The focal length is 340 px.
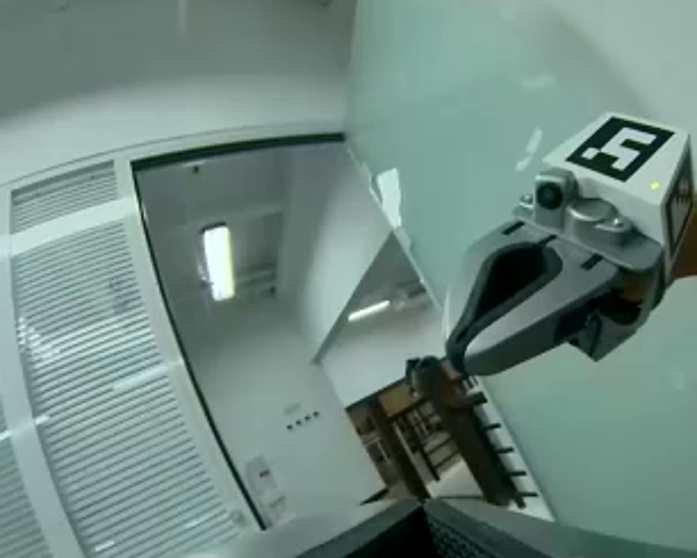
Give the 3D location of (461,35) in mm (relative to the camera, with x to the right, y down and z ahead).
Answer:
(249, -608, 745)

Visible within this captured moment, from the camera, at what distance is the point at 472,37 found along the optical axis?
0.715 metres

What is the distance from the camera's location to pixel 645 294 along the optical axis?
160 mm

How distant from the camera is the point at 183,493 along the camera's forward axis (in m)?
0.844

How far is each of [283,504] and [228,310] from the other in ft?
9.465

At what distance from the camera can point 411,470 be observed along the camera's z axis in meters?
3.425

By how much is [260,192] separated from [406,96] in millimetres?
3017

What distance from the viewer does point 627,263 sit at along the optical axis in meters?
0.152

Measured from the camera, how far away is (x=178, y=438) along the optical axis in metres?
0.907

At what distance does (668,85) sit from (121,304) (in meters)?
1.409

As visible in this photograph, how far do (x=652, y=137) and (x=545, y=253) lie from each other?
102 millimetres

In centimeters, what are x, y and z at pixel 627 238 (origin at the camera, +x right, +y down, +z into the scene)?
(15.6, -2.9, 15.8)

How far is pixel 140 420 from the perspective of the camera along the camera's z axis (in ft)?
2.976

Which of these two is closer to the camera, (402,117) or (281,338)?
(402,117)

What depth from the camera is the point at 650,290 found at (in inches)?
6.18

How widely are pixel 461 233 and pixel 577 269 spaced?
3.158 ft

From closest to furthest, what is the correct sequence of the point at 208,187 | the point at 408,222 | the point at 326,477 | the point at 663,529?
the point at 663,529 < the point at 408,222 < the point at 208,187 < the point at 326,477

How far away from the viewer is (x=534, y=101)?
635mm

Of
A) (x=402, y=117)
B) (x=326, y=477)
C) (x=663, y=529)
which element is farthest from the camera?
(x=326, y=477)

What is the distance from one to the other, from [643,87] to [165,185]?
361.2 cm

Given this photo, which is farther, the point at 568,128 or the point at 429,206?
the point at 429,206

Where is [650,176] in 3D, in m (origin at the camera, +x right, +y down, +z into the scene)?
(0.161, -0.064, 0.146)
